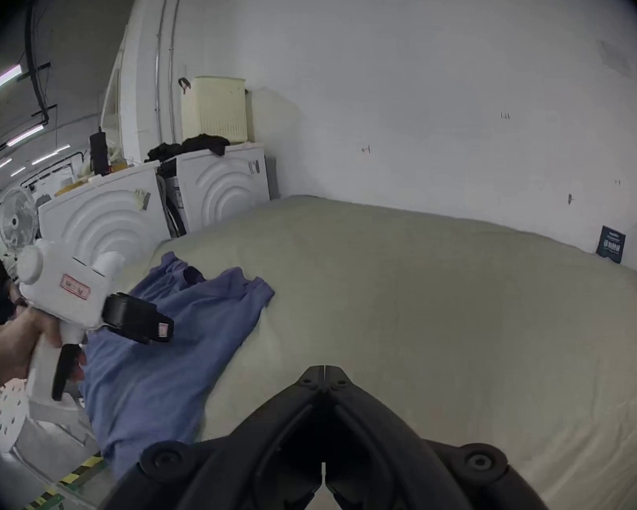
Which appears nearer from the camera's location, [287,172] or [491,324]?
[491,324]

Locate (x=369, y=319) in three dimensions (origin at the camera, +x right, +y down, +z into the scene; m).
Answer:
(0.075, 0.095, 0.320)

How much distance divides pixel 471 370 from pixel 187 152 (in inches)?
50.86

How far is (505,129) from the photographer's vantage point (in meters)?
0.615

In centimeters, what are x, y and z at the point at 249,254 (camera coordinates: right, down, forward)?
(-18.0, -0.2, 57.6)

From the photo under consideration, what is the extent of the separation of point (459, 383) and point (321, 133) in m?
1.248

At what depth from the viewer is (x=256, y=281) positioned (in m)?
0.434

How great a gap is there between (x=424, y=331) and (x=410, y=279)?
14.4 cm

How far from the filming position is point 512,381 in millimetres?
179

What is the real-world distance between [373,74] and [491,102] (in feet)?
1.794

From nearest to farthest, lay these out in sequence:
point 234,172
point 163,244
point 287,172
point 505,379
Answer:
point 505,379 < point 163,244 < point 234,172 < point 287,172

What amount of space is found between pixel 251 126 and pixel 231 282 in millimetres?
1390

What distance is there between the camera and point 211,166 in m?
0.989

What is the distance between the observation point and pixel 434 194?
2.990ft

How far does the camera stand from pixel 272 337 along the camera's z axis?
0.998 ft

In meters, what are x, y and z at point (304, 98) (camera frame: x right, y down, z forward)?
(-0.087, -0.887, 1.101)

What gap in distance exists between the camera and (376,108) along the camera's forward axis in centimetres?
91.0

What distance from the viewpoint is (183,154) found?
851mm

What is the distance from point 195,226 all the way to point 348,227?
741mm

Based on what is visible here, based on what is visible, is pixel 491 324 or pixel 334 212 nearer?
pixel 491 324

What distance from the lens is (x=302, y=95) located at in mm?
1098

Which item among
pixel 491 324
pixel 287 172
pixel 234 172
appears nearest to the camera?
pixel 491 324
